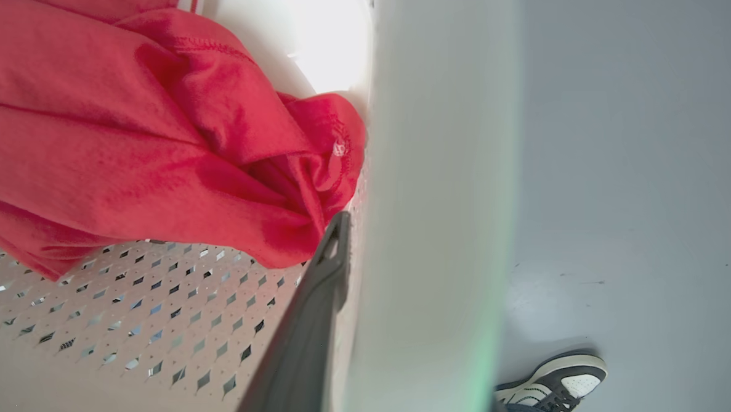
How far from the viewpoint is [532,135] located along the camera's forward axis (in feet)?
1.379

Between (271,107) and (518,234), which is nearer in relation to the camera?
(271,107)

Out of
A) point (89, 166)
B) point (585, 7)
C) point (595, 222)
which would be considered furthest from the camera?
point (595, 222)

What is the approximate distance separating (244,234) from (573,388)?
2.357 ft

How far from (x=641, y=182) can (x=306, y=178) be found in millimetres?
505

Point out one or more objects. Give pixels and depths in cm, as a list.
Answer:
- grey floor (637,167): 42.8 cm

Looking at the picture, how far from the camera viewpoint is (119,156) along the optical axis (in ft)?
0.514

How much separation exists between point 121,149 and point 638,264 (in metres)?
0.696

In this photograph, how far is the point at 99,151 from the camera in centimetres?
15.3

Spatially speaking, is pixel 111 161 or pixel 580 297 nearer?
pixel 111 161

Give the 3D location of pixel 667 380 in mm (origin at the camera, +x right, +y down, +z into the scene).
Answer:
(653, 379, 629)

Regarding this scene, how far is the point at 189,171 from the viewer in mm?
167

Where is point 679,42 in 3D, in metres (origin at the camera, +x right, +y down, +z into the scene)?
(0.388, -0.202, 0.354)

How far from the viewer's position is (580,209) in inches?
18.35

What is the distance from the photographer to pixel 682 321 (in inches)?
21.76

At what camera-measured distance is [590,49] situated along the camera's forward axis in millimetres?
368

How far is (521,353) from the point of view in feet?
2.063

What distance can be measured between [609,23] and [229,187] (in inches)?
18.28
